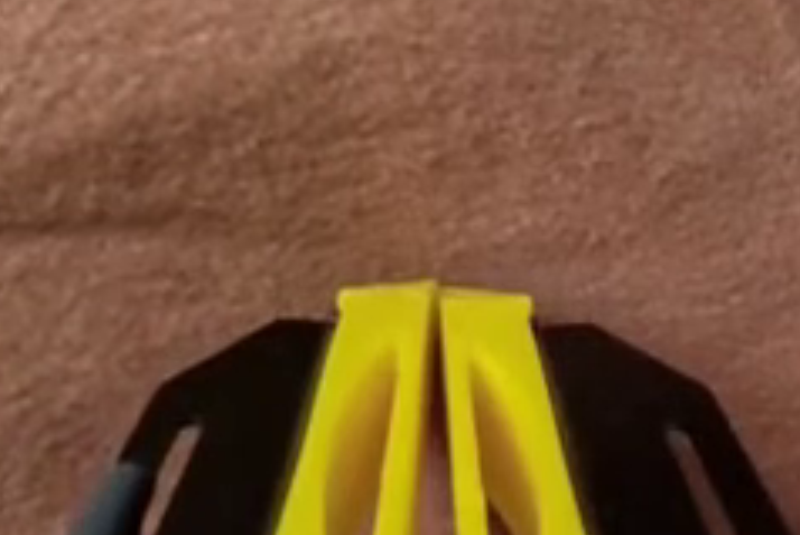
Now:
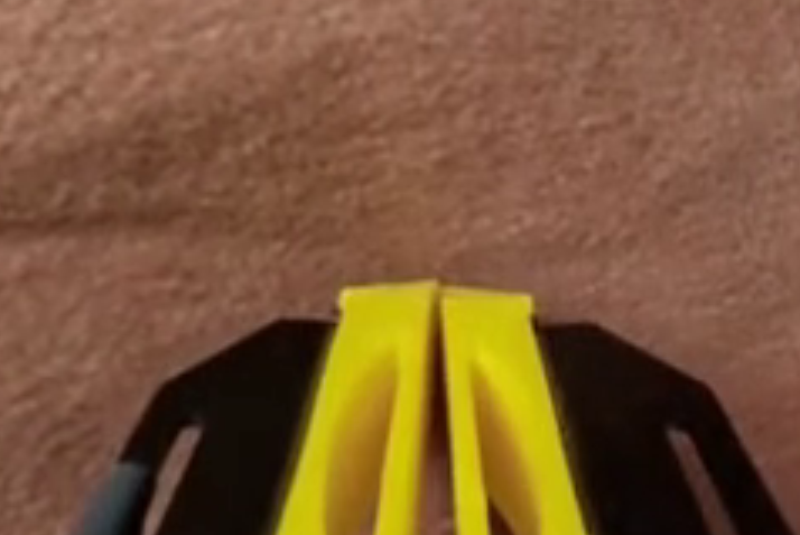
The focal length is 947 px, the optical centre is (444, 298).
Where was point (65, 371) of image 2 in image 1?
[61, 369]
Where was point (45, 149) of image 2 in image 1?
[40, 152]
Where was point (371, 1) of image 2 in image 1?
[363, 3]
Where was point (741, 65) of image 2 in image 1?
[743, 62]
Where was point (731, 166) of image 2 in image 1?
[733, 163]
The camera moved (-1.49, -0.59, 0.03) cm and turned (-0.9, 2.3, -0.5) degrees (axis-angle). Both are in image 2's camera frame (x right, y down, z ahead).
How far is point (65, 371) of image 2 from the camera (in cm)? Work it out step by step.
In image 1: (61, 369)
Lens distortion: too large to triangulate
Depth ≈ 28.0 cm
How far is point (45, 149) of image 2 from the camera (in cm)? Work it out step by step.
In image 1: (40, 152)
Lens distortion: too large to triangulate
Depth ≈ 27.4 cm
